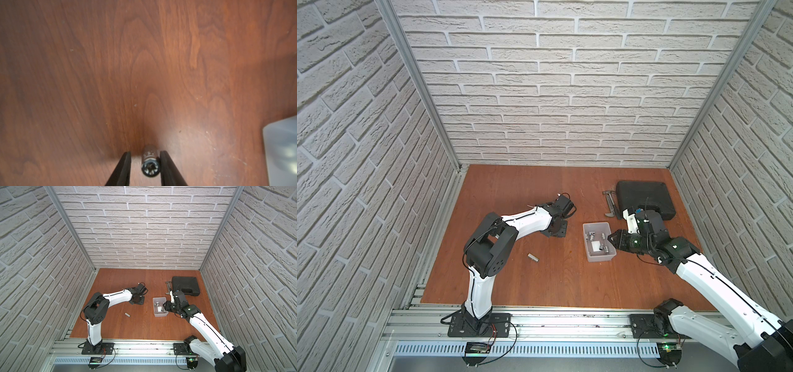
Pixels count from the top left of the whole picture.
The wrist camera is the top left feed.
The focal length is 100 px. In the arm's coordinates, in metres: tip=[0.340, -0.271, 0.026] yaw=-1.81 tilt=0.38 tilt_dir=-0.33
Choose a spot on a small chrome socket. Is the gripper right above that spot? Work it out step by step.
Small chrome socket: at (151, 165)
Where the gripper would land: (146, 154)
Gap right in the image ~ 0.004 m
Gap up in the image ~ -0.002 m
Image right, in the arm's axes = (cos(yaw), sin(yaw)) = (cos(-1.81), sin(-1.81)) = (-0.237, -0.972)
Image up, in the arm's axes = (-sin(yaw), cos(yaw)) = (0.972, -0.237)
Move = gap right * image right + gap up * image up = 0.004 * (-0.237, -0.972) + (-0.002) * (0.972, -0.237) = (-0.003, -0.003) m
Goal = tip + move = (0.340, -0.271) + (-0.003, -0.003) = (0.337, -0.274) m
Distance to move = sqrt((-0.003)**2 + (-0.003)**2) = 0.004 m
Lined up (within 0.02 m)? 0.004 < 0.02, so yes
